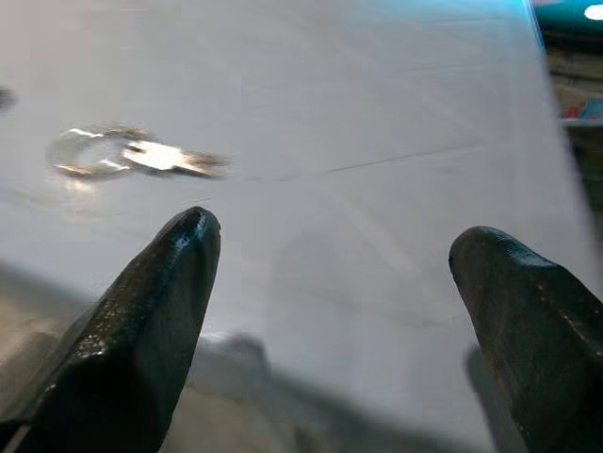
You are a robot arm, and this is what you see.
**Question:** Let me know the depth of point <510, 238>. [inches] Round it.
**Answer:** 3 inches from the camera.

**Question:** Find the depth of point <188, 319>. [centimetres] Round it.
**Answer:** 8 centimetres or so.

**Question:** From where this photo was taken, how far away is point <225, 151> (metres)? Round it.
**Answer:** Looks like 0.25 metres.

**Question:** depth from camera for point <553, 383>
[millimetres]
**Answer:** 66 millimetres, roughly.

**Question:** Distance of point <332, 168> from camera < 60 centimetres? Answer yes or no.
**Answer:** yes

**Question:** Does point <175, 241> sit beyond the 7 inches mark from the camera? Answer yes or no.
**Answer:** no

